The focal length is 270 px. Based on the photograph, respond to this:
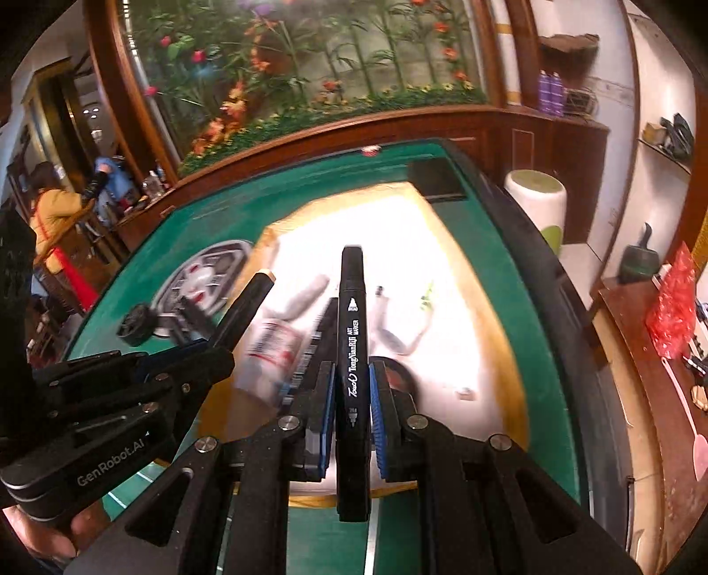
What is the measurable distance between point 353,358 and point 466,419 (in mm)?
85

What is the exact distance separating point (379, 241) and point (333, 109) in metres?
1.152

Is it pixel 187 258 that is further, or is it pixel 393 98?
pixel 393 98

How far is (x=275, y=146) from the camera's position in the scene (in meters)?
1.140

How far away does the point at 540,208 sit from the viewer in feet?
2.658

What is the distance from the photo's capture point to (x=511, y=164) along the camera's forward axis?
41.41 inches

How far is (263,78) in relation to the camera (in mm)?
941

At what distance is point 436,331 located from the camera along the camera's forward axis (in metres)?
0.189

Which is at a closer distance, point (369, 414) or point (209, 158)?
point (369, 414)

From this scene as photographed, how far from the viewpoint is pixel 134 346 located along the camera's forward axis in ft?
0.939

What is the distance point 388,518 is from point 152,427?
133mm

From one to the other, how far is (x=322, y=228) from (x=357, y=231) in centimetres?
4.6

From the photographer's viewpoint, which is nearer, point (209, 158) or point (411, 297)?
point (411, 297)

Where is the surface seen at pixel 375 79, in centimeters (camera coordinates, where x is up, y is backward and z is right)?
(102.8, -97.2, 10.4)

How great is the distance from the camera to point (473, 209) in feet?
1.009

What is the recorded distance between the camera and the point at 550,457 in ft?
0.368

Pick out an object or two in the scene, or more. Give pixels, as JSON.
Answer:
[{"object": "person", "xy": [51, 212]}]

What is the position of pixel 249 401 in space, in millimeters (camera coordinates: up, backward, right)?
(-75, -178, -75)
